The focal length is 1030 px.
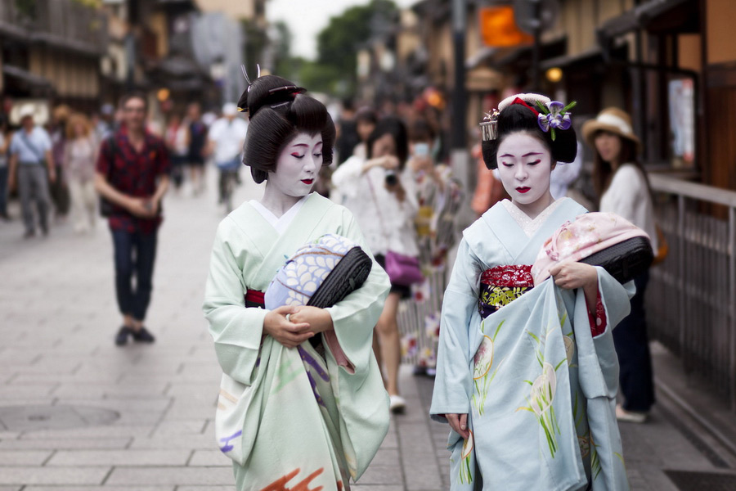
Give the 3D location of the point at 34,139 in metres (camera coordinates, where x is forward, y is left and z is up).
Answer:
(15.49, 5.03, 1.60)

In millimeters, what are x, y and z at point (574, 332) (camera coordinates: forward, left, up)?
(3303, -664, -280)

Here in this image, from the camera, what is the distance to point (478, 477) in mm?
3422

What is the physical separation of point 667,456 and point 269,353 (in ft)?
9.93

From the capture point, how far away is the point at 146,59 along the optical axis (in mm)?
46875

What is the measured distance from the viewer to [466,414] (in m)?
3.39

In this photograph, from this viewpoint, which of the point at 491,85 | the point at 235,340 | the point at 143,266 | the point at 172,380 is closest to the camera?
the point at 235,340

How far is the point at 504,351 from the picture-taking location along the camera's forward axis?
3326 millimetres

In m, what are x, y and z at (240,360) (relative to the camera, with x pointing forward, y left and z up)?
(3.27, 0.41, -0.37)

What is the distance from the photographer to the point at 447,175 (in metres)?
7.14

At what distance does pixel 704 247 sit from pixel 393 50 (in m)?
75.0

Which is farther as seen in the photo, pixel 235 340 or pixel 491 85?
pixel 491 85

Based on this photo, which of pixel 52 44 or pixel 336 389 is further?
pixel 52 44

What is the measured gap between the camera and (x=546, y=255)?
10.7 ft

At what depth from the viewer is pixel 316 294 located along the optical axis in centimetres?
324

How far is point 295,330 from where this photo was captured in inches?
125

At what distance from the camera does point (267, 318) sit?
3.21 metres

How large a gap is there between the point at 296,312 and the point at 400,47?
7200 centimetres

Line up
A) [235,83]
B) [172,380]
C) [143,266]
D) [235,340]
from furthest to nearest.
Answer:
[235,83] → [143,266] → [172,380] → [235,340]

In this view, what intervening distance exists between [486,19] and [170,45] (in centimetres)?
4197

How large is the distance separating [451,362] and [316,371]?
0.45 meters

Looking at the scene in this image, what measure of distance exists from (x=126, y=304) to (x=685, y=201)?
14.3 feet

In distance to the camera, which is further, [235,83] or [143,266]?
[235,83]
